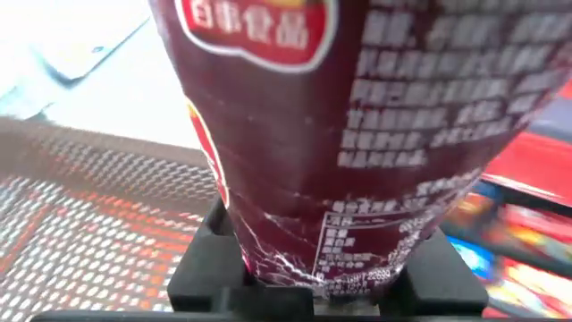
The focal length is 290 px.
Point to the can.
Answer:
[358, 134]

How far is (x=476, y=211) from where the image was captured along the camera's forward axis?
0.55 metres

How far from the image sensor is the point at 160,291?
275 mm
